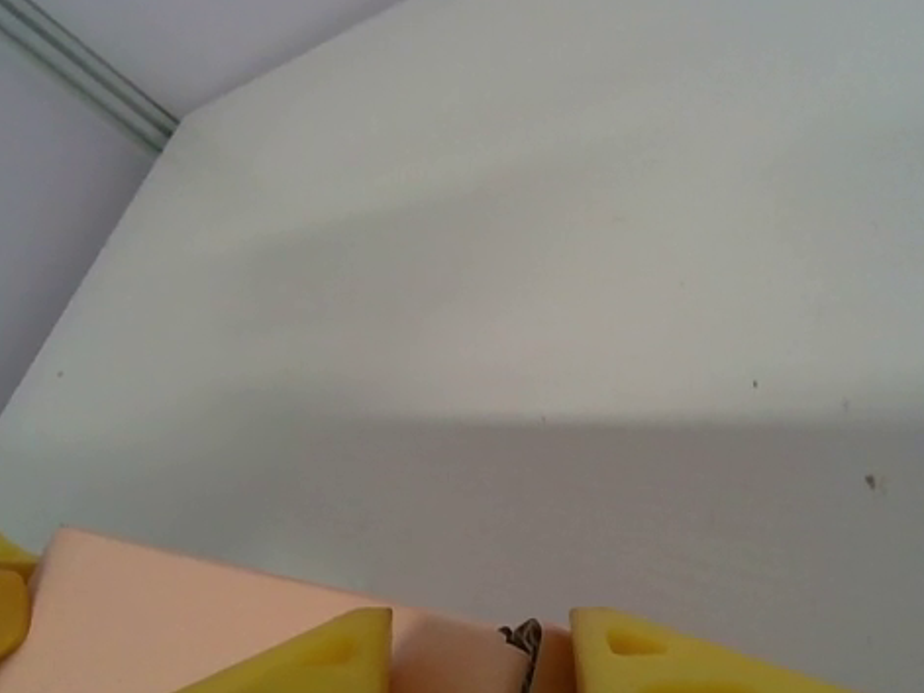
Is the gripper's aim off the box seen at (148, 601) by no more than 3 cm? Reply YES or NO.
NO
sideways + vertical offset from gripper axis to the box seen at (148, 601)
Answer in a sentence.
It's 5.9 cm left and 3.0 cm down in the gripper's frame.
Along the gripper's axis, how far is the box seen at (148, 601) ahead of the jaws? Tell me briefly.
3.8 cm ahead.
